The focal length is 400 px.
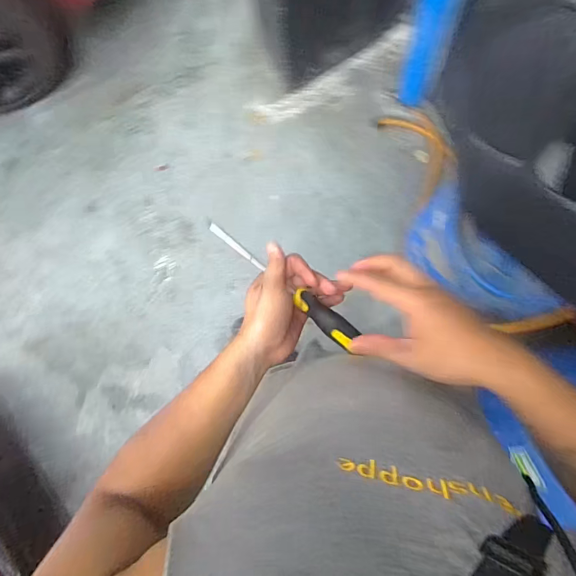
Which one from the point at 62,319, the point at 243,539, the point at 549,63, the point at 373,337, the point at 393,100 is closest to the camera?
the point at 243,539

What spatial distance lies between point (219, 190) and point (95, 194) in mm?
514

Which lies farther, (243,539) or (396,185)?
(396,185)

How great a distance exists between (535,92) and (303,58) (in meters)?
0.97

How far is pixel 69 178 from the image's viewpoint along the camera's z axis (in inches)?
63.42

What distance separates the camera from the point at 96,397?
1570 millimetres

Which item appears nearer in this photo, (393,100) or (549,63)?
(549,63)

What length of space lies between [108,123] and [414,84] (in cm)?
115.3

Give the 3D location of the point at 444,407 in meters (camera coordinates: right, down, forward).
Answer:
(0.156, 0.120, 0.397)

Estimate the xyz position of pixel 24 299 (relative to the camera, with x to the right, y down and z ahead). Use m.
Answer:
(-1.073, 0.047, 1.615)

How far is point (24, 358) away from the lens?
61.08 inches

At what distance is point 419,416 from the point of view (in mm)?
375

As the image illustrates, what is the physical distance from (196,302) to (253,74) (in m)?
0.89

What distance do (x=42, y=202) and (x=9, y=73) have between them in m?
0.47

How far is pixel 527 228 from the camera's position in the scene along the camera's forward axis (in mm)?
799

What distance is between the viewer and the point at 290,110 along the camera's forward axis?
1477mm

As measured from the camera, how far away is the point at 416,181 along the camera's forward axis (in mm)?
1415

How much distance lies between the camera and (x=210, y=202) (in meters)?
1.54

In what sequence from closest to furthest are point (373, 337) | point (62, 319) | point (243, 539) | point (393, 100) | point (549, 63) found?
1. point (243, 539)
2. point (373, 337)
3. point (549, 63)
4. point (393, 100)
5. point (62, 319)

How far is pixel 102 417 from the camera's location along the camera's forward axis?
1576mm

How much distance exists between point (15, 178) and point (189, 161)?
0.73m

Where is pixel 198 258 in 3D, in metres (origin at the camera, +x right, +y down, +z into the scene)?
(-0.344, -0.113, 1.517)
